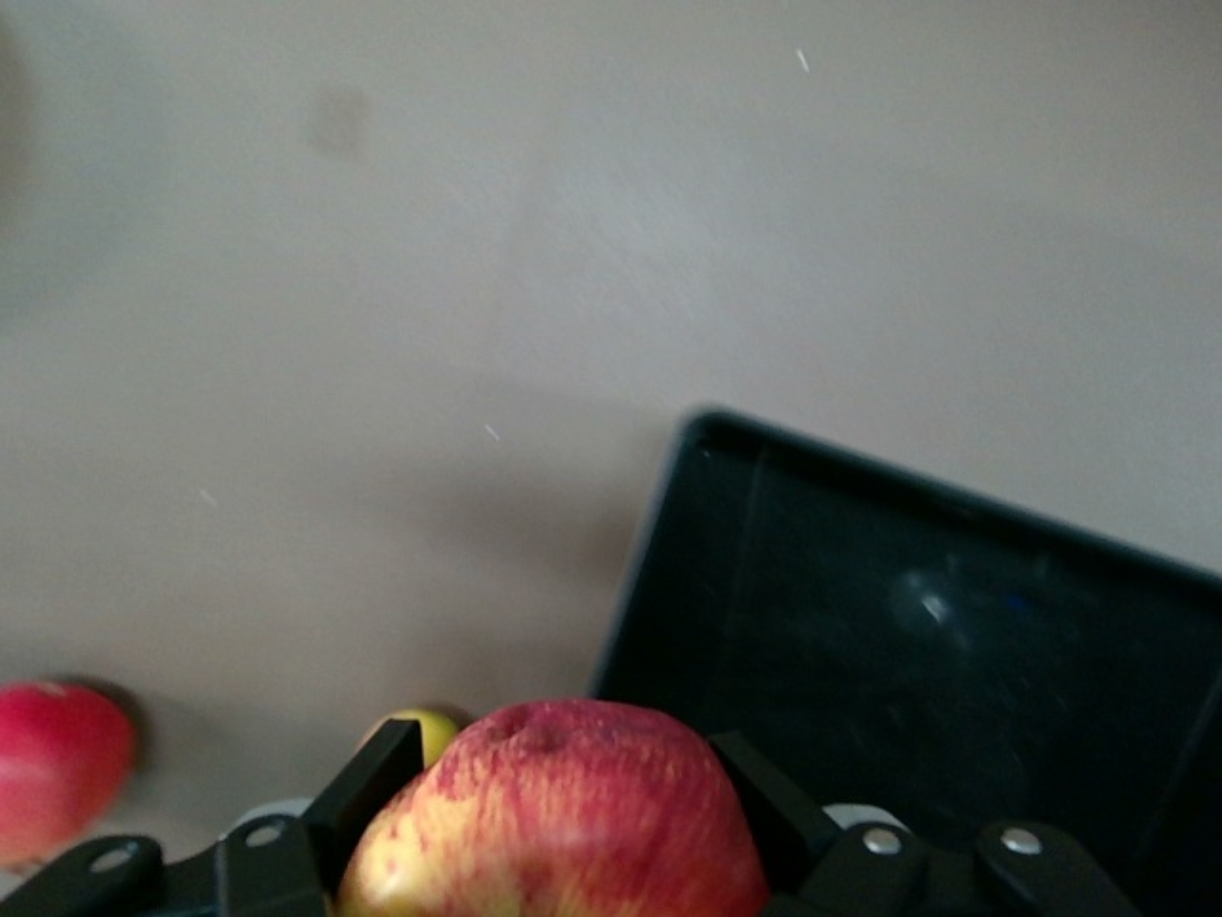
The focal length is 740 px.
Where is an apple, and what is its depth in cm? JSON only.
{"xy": [562, 807], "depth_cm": 10.8}
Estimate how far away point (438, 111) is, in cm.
33.8
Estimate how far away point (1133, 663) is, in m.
0.372
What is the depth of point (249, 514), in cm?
36.8
